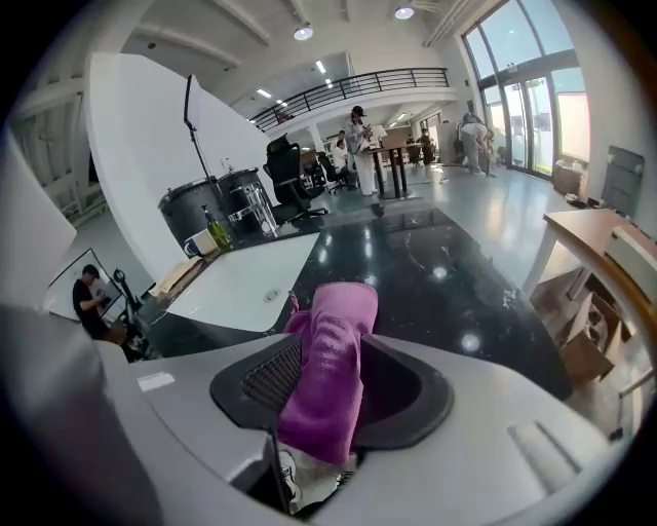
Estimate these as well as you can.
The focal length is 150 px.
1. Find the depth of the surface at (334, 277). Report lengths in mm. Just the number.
219
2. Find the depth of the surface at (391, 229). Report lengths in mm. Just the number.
283
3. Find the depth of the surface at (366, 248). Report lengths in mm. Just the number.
256
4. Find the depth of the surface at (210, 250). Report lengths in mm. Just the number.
577
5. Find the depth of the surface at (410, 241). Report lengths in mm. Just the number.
234
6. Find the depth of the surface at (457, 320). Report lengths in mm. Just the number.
114
